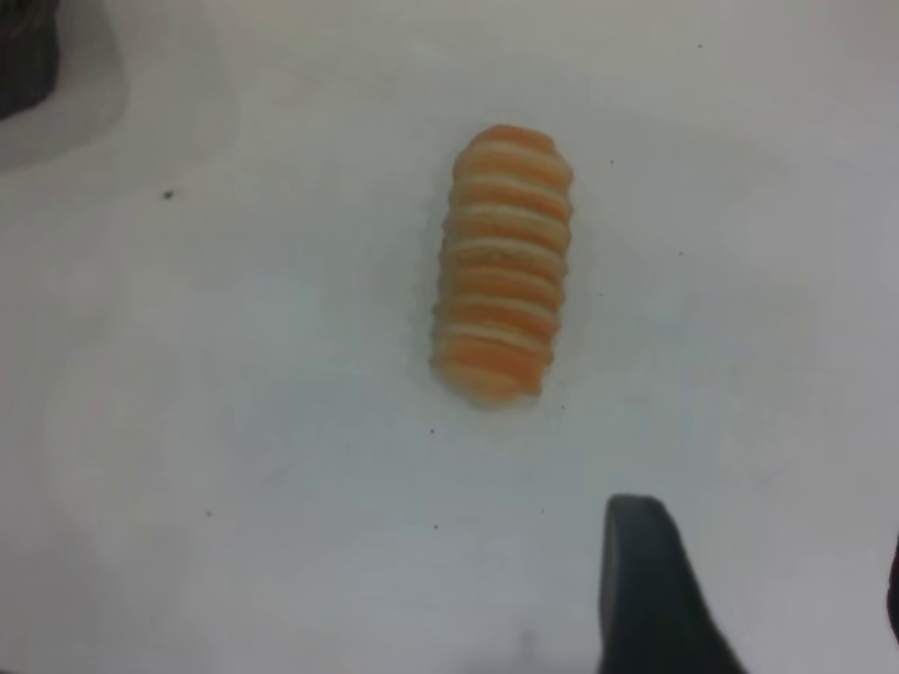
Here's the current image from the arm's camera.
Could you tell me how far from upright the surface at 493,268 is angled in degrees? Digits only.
84
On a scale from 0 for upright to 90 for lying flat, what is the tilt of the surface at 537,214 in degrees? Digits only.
71
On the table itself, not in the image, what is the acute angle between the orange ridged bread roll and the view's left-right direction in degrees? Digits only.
83
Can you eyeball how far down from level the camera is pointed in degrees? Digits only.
69
